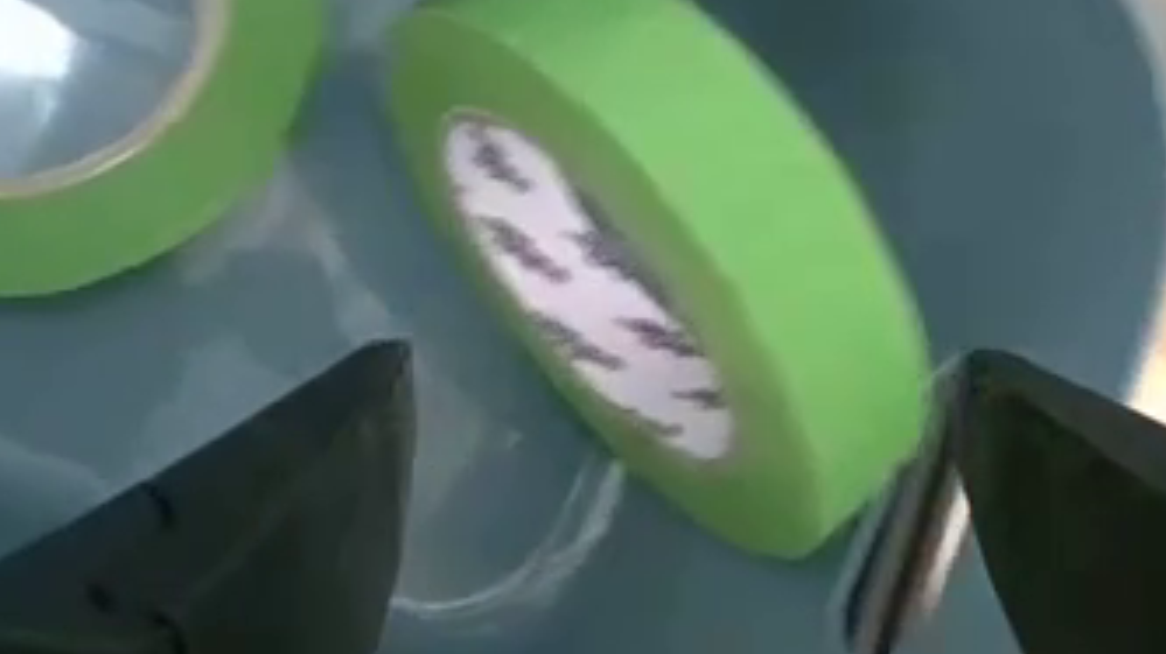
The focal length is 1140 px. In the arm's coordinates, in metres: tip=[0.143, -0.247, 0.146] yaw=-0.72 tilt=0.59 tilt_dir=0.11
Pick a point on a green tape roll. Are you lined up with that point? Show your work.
Green tape roll: at (646, 208)
Going straight down, the gripper lands at: (352, 322)
Gap right in the picture ≈ 0.020 m
Gap up in the picture ≈ 0.020 m
Picture right, in the arm's axes = (cos(yaw), sin(yaw)) = (cos(-0.72), sin(-0.72)) = (0.752, -0.659)
Picture up, in the arm's axes = (-sin(yaw), cos(yaw)) = (0.659, 0.752)
Move = gap right · picture right + gap up · picture up = 0.020 · (0.752, -0.659) + 0.020 · (0.659, 0.752) = (0.028, 0.002) m
New position = tip + move = (0.143, -0.247) + (0.028, 0.002) = (0.171, -0.245) m
Distance to move = √(0.028² + 0.002²) = 0.028 m
Lined up (within 0.02 m)? 0.028 ≥ 0.02, so no
